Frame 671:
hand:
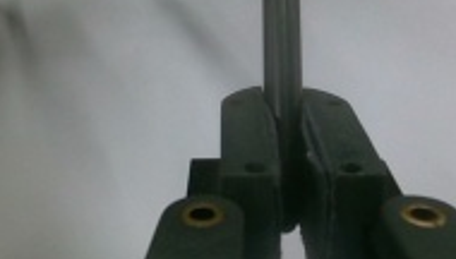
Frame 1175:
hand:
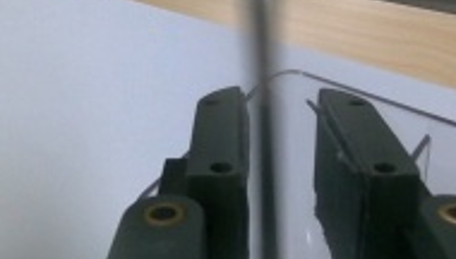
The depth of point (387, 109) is 269 mm.
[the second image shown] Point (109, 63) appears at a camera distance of 342 mm.
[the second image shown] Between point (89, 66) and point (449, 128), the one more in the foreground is point (449, 128).
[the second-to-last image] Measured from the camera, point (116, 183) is 252 mm away.
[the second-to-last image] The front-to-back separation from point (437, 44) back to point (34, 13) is 120 mm.
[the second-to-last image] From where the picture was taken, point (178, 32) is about 337 mm away.
